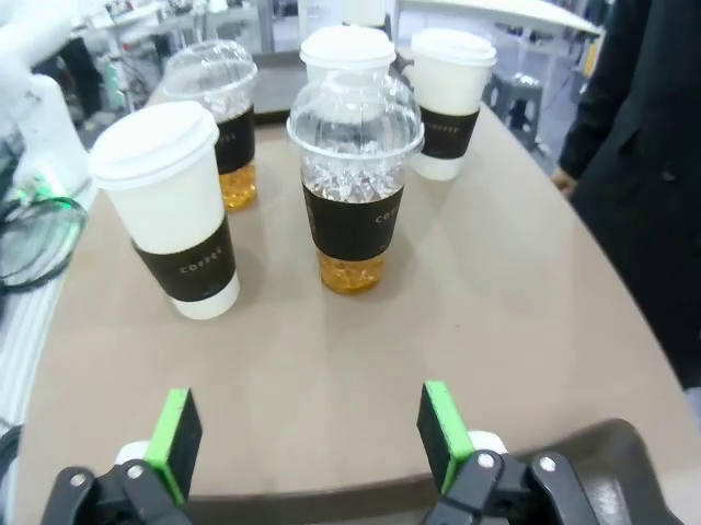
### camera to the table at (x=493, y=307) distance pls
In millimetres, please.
335 mm

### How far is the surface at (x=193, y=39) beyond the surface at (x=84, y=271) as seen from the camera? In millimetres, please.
1599 mm

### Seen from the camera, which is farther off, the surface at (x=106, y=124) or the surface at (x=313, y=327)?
The surface at (x=106, y=124)

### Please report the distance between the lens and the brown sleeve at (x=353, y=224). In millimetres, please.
273 mm

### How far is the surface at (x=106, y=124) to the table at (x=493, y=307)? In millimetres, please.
3129 mm

